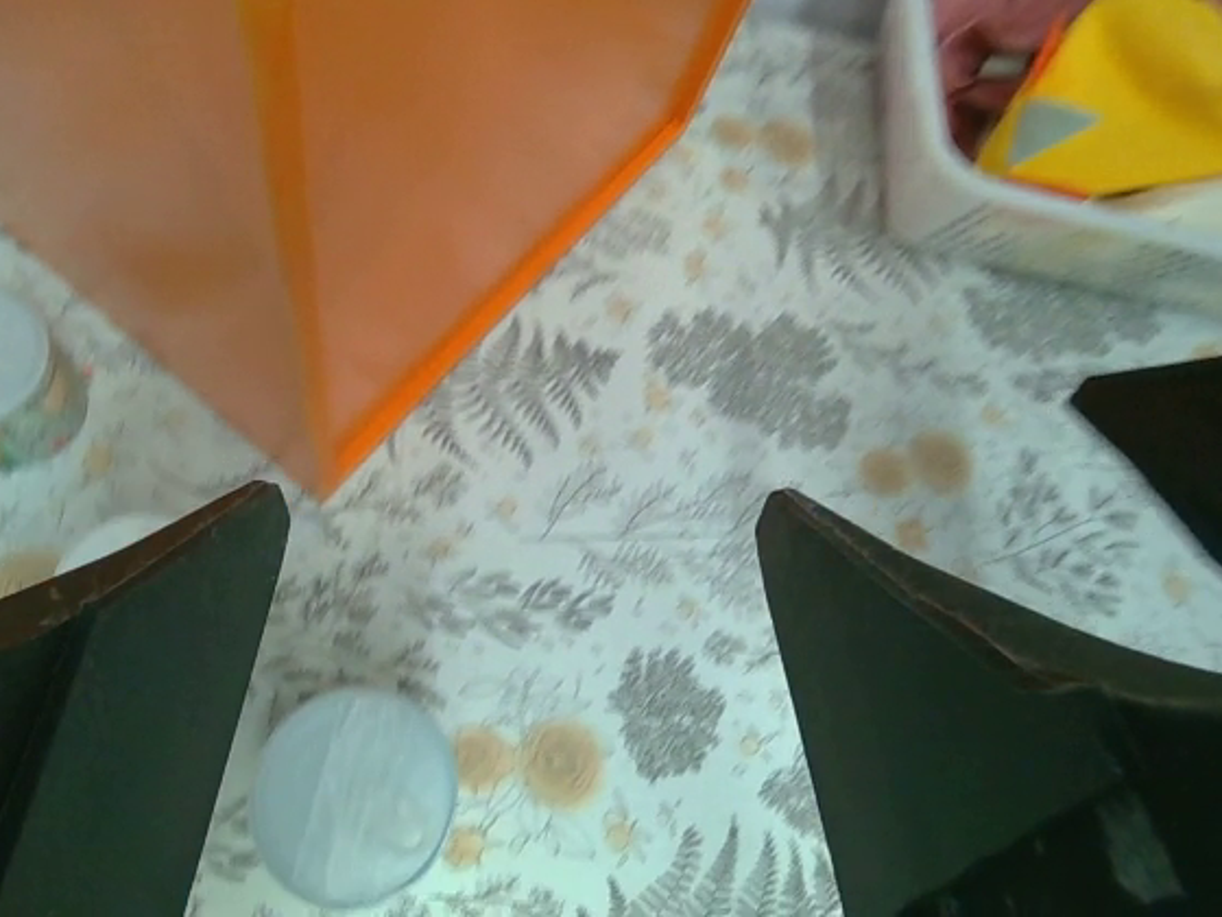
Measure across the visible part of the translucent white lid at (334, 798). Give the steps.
Physical size ≈ 7.2 cm
Edge pixels: (252, 798), (454, 798)
Size in pixels = 454 - 252 = 202 px
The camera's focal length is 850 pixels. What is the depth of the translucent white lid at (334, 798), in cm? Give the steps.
Distance = focal length · physical size / size in pixels = 850 · 7.2 / 202 = 30.3 cm
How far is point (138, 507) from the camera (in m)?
0.414
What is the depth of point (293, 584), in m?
0.413
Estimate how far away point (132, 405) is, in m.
0.433
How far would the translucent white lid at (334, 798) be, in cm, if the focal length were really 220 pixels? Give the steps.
Distance = focal length · physical size / size in pixels = 220 · 7.2 / 202 = 7.8 cm
